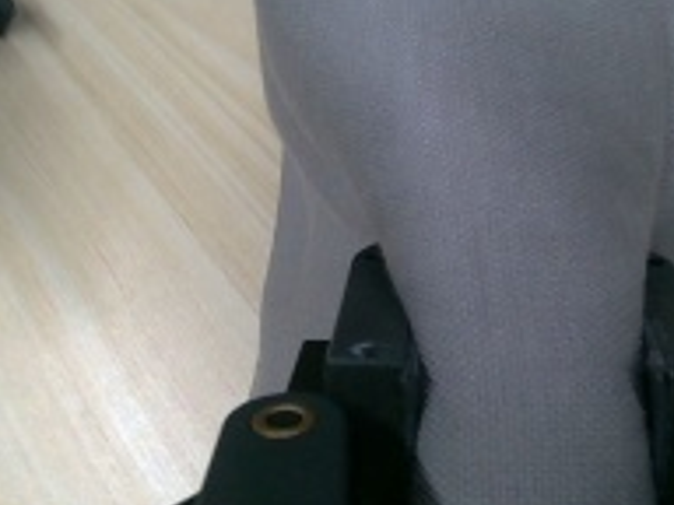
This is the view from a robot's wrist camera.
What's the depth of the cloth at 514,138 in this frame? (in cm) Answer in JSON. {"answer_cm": 7.8}
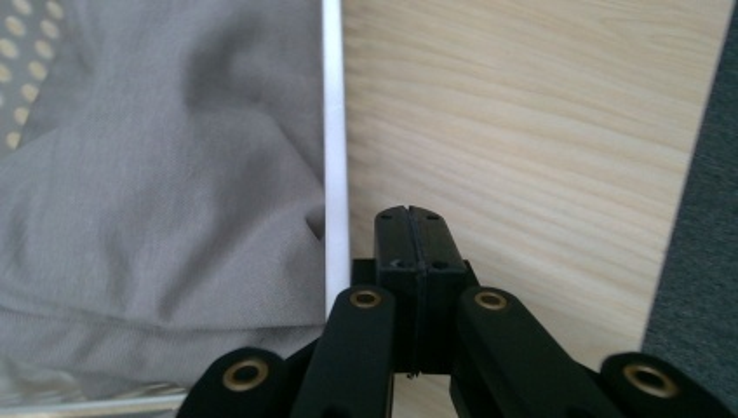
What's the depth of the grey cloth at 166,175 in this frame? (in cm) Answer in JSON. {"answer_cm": 16.9}
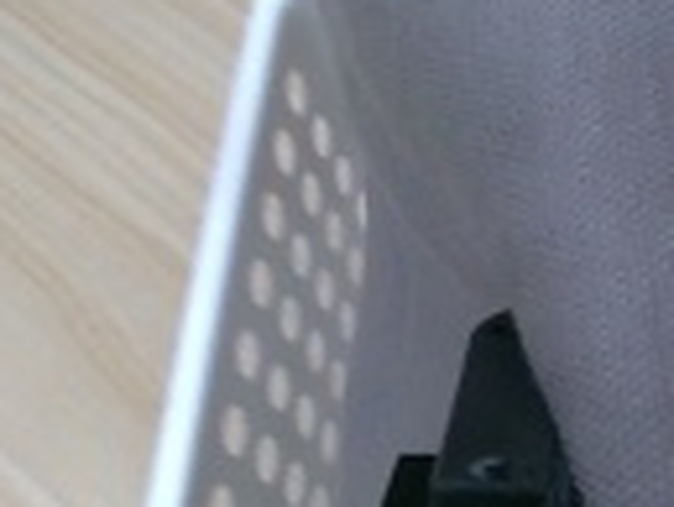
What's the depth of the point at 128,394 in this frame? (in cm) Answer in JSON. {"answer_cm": 28.2}
